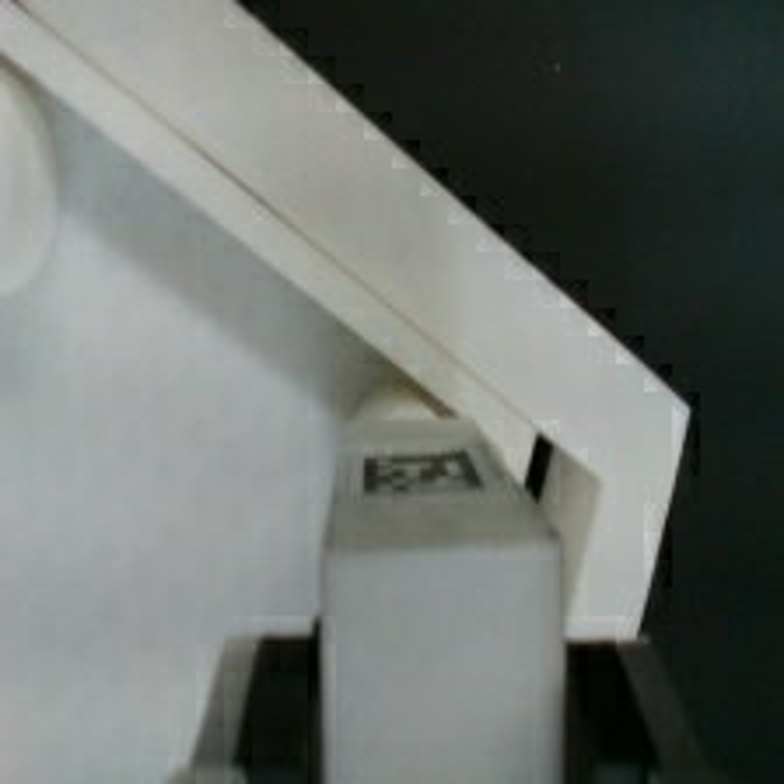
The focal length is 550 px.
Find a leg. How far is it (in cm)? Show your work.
Position in the image: (439, 614)
Edges: (323, 591), (561, 591)
Size in the image = 561 − 323 = 238 px
Actual size ≈ 3.0 cm
Depth = focal length × actual size / size in the image = 550 × 3.0 / 238 = 6.9 cm
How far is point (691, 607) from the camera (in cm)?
18.3
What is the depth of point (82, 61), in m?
0.120
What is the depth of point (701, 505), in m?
0.181
